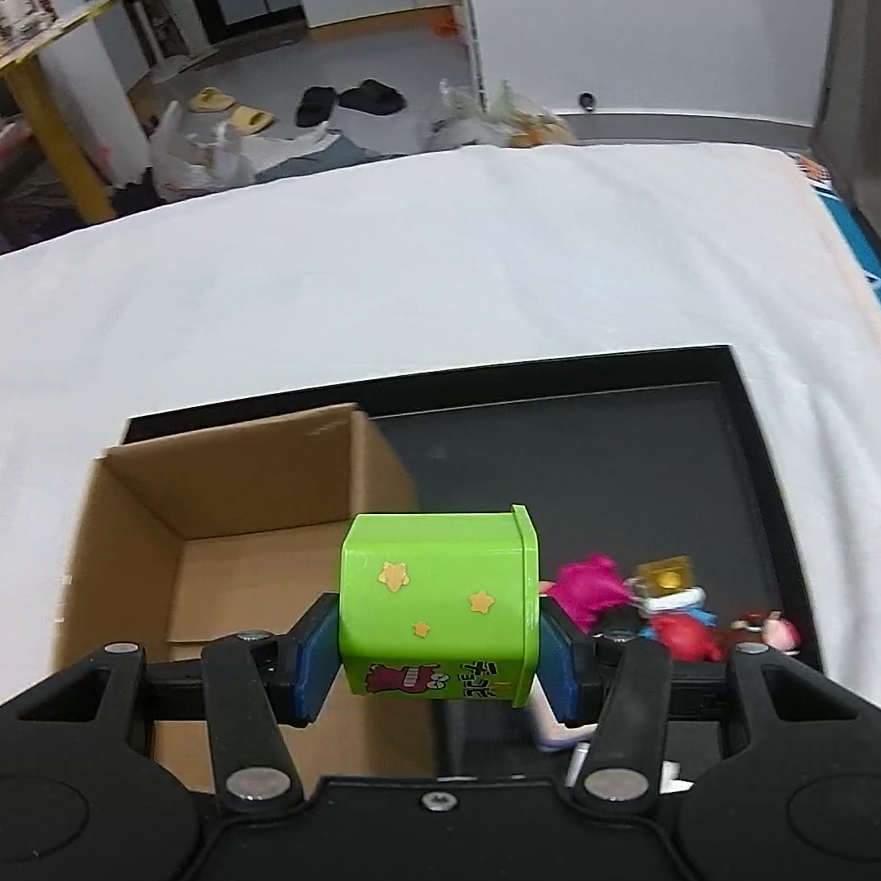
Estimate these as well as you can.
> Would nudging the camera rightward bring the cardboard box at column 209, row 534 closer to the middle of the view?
No.
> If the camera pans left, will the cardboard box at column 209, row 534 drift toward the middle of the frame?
Yes.
